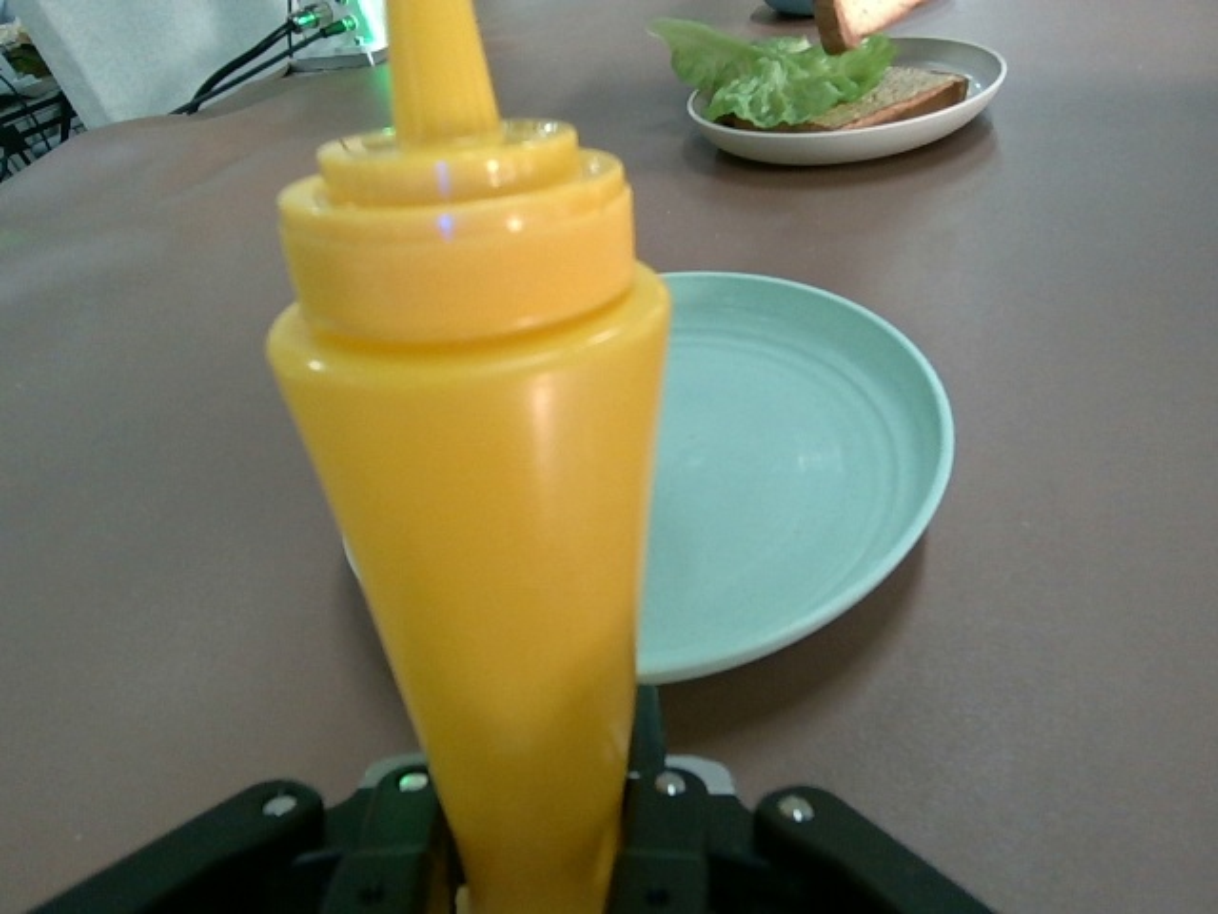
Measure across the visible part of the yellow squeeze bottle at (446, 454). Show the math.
Real size ≈ 3.3 cm
Edge pixels: (304, 443), (649, 471)
Size in pixels = √((649 − 304)² + (471 − 443)²) = 346 px
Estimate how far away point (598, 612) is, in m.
0.079
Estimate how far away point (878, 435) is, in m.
0.242
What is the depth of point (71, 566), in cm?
28.3
